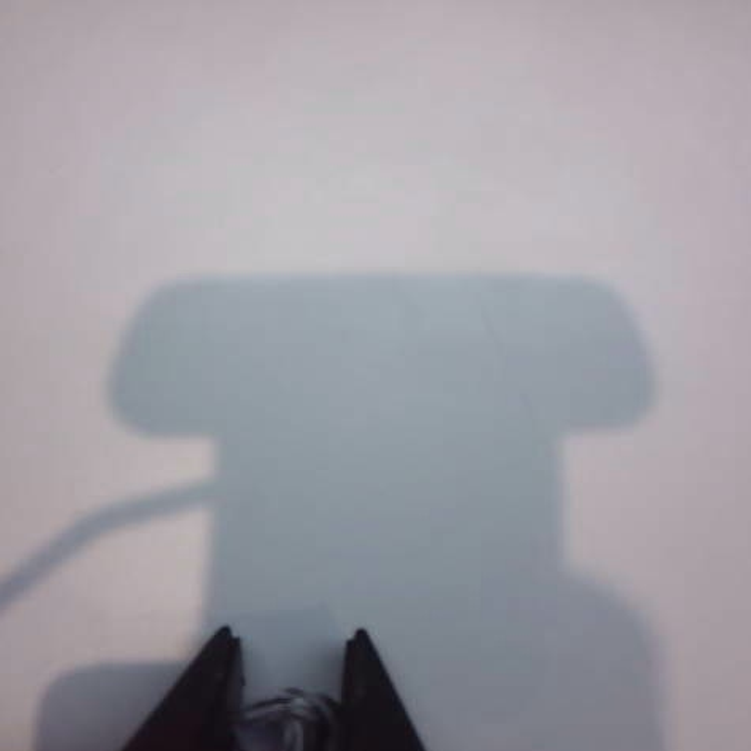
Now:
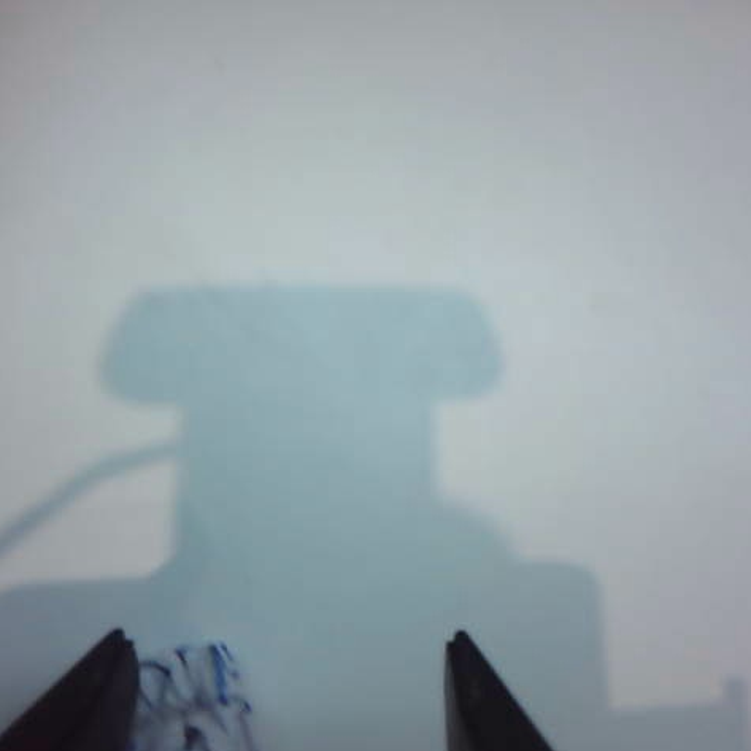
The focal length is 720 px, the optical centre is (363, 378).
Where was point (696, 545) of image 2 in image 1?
out of view
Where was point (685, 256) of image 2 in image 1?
out of view
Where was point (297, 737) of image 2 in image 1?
out of view
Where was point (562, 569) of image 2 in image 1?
out of view
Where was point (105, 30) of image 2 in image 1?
out of view
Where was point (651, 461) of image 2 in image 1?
out of view
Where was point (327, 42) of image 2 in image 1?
out of view
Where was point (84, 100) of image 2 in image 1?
out of view
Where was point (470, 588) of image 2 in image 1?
out of view
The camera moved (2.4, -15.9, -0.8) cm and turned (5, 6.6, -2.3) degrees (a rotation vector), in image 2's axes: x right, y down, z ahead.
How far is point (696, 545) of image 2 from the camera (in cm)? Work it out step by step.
Same point in image 1: out of view, so can't triangulate
Estimated depth ≈ 16.4 cm
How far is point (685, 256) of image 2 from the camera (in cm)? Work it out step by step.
Same point in image 1: out of view, so can't triangulate
Estimated depth ≈ 18.1 cm
